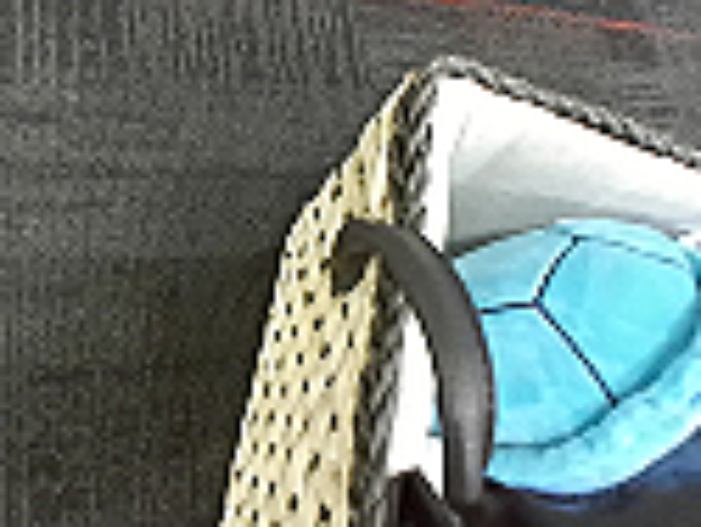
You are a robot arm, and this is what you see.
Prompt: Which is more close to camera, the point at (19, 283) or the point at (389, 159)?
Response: The point at (389, 159).

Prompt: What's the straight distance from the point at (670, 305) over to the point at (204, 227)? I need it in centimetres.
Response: 25.3 centimeters.

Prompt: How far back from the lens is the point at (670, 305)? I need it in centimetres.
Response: 18.3 centimeters.

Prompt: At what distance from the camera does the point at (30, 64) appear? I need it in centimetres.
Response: 31.2 centimeters.

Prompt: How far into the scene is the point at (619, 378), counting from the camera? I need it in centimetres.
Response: 17.5 centimeters.

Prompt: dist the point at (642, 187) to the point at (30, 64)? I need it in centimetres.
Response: 35.3 centimeters.

